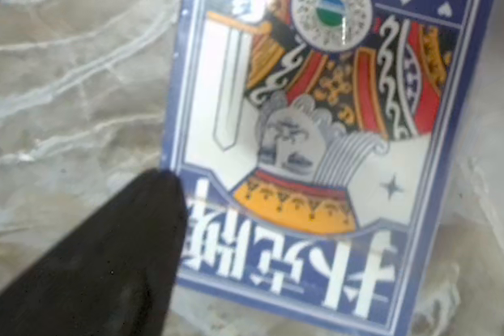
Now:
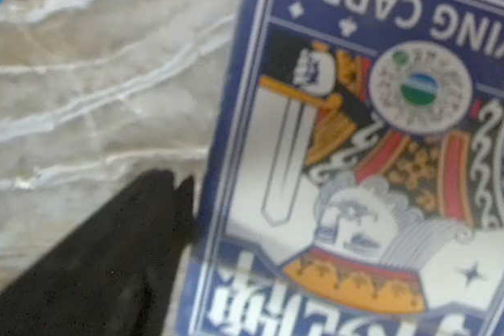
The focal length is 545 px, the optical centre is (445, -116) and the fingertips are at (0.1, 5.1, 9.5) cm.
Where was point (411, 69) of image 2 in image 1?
out of view
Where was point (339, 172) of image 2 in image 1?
[274, 94]
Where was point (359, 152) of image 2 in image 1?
[288, 73]
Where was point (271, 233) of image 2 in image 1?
[222, 158]
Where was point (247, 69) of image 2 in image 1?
[196, 4]
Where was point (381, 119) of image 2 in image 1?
[303, 41]
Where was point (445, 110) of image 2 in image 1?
[353, 29]
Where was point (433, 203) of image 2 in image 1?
[352, 117]
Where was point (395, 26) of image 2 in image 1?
out of view
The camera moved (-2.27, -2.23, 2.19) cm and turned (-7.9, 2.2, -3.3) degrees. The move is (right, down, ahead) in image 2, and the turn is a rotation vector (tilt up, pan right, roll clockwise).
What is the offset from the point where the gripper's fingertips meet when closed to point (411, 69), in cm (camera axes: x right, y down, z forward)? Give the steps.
Match in image 1: out of view, so can't triangulate
Depth: about 8.3 cm
Right of the camera: about -0.5 cm
Down from the camera: about 2.6 cm
Offset = (right, down, depth) - fingertips = (-0.5, 2.6, 8.3) - (0.1, 5.1, 9.5) = (-0.6, -2.5, -1.2) cm
Would the fingertips close on that exact spot? no
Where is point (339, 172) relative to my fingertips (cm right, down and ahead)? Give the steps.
Match in image 1: (274, 94)
Lens distortion: small
Corrected for the turn = (274, 94) rotated by (7.9, -2.2, 3.3) degrees = (249, 3)
Parallax in y = 3 - 172 = -169 px
Pixels from centre = 3 - (-116) = 119 px
Depth = (focal length * move down - pixels from centre * move ahead) / parallax = (545 * (-2.23) - 119 * 2.19) / (-169) = (-1215.35 - 260.61) / (-169) = -1475.96 / (-169) = 8.7 cm
Right of the camera: about -1.7 cm
Down from the camera: about 4.3 cm
Offset = (right, down, depth) - fingertips = (-1.7, 4.3, 8.7) - (0.1, 5.1, 9.5) = (-1.8, -0.8, -0.8) cm
Would the fingertips close on that exact spot? yes
